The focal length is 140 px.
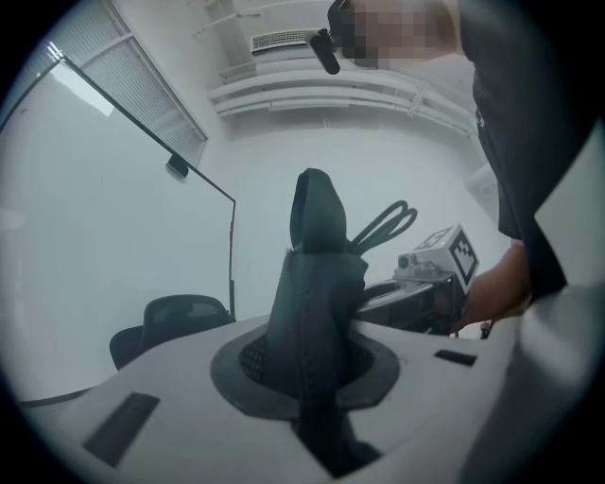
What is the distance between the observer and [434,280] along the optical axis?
12.0 cm

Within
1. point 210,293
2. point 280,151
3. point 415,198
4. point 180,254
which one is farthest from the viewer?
point 280,151

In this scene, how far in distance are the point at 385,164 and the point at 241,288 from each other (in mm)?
1636

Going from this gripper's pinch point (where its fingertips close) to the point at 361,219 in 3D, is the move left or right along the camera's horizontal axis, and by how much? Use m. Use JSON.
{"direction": "right", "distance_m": 0.436}

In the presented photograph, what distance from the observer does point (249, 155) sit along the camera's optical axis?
1.251m

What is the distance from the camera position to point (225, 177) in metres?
1.222

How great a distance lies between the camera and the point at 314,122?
50.52 inches

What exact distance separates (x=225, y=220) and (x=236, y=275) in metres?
0.427

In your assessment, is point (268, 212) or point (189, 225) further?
point (268, 212)

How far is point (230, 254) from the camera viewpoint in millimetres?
914

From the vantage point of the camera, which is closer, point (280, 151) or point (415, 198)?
point (415, 198)

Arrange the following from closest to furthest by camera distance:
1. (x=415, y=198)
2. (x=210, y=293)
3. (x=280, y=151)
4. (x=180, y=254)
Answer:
1. (x=180, y=254)
2. (x=210, y=293)
3. (x=415, y=198)
4. (x=280, y=151)

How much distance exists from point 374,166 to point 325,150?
18.62 inches

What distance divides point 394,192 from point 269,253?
114.6 cm

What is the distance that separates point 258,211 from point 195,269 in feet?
2.178

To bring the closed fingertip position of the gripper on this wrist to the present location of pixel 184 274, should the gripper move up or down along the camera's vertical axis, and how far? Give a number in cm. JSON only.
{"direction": "down", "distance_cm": 9.5}

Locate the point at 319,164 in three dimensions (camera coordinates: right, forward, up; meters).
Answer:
(0.140, 1.158, 0.682)

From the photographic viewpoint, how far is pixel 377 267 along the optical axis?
95.6 cm

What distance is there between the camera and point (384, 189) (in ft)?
3.508

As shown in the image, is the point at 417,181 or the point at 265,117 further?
the point at 265,117

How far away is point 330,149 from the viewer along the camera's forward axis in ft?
3.892

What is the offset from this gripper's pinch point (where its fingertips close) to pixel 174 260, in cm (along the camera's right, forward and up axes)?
(-56.3, 38.2, -2.4)

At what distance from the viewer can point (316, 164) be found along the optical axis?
116.1 centimetres

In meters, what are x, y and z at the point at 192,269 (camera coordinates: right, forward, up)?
(-0.540, 0.589, -0.134)

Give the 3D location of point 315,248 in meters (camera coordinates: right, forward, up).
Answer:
(0.008, 0.094, -0.004)

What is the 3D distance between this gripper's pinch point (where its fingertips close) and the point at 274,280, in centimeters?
93.7

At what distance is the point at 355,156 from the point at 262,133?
40.11 inches
